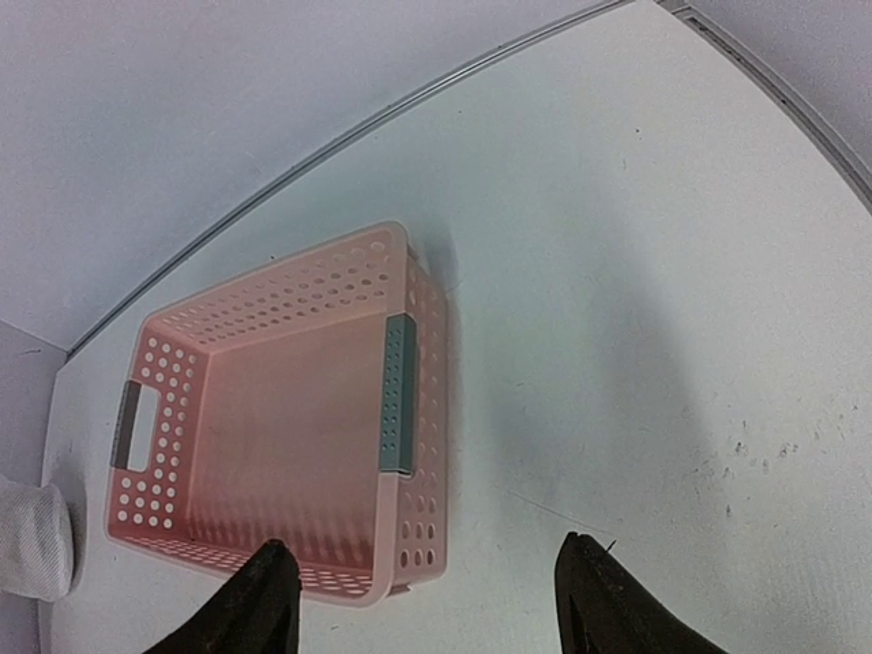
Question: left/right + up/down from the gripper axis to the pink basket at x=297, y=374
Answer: left 10.5 cm, down 10.9 cm

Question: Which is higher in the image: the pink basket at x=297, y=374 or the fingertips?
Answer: the pink basket at x=297, y=374

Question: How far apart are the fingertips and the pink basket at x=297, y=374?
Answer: 29.7 cm

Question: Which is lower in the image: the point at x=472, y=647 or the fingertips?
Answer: the point at x=472, y=647

